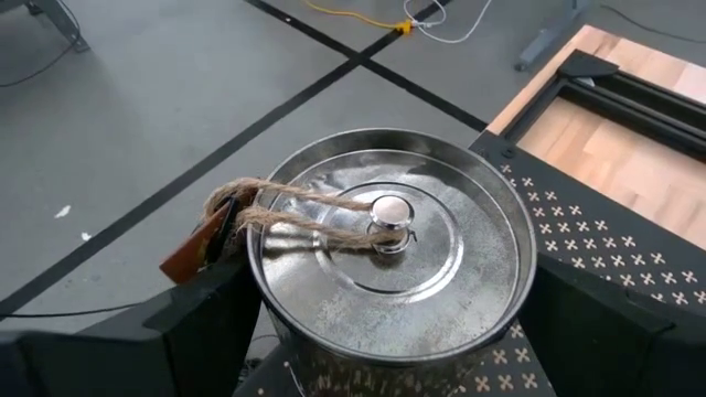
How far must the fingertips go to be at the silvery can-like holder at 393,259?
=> 15 mm
